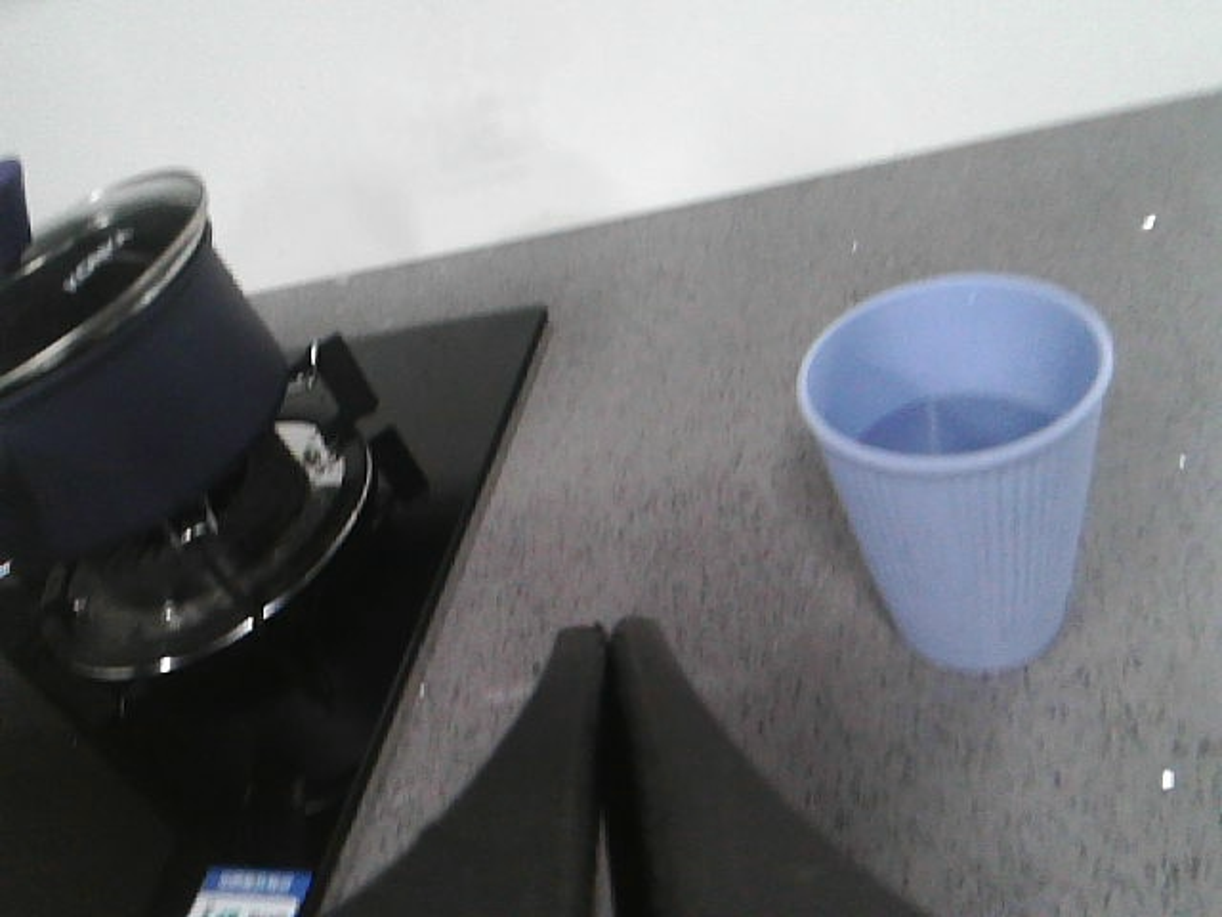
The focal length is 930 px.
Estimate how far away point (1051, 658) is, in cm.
30.6
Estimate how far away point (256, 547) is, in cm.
45.7
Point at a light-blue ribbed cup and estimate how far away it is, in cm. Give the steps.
Pixel: (951, 392)
Endpoints: (905, 636), (974, 276)
Size in pixels = sqrt((974 - 905)^2 + (636 - 276)^2) = 367 px
Physical size: about 11.9 cm
Depth = focal length * physical size / size in pixels = 930 * 11.9 / 367 = 30.2 cm
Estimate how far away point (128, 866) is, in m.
0.35
